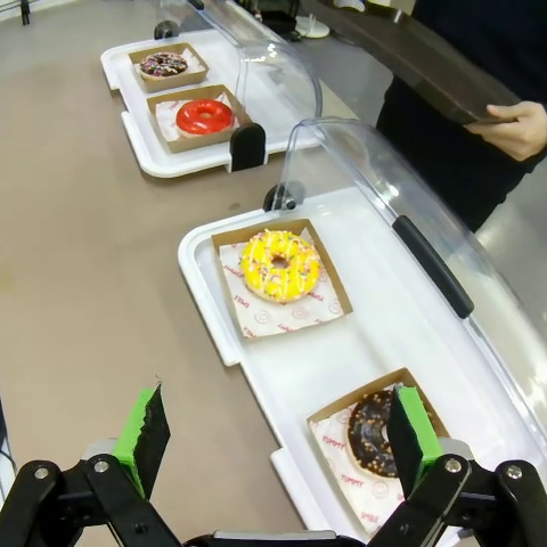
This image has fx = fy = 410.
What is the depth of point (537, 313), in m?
1.682
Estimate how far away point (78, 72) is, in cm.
72.8
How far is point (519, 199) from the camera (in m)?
2.091
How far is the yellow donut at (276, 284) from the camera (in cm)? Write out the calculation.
Real size ≈ 9.1 cm
Edges: (241, 264), (319, 269)
Apparent size = √((319 - 241)² + (269 - 264)²) = 78 px
Depth = focal length × real size / apparent size = 410 × 9.1 / 78 = 47.8 cm
